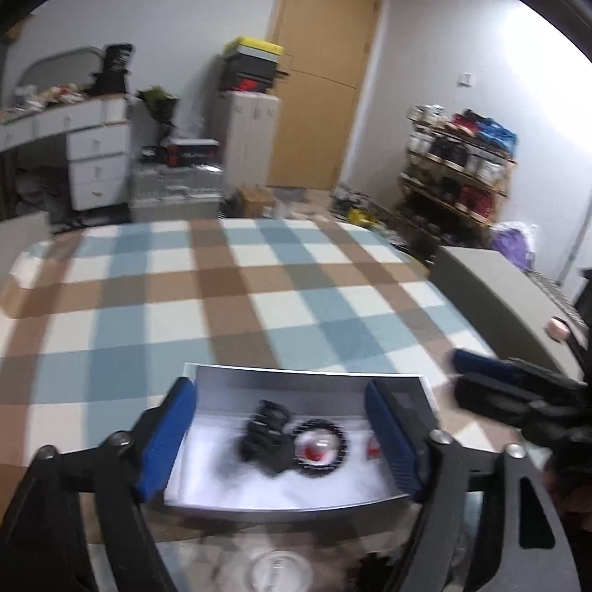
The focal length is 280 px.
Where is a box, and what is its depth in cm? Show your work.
Position in the image: (255, 200)
Endpoints: (238, 202), (275, 202)
Size in the image = 275 − 238 = 37 px
Physical size ≈ 19.2 cm
Depth = focal length × physical size ÷ size in the image = 280 × 19.2 ÷ 37 = 145.3 cm
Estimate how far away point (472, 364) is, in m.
0.156
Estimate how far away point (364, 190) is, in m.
2.145
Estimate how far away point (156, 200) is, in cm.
117.8
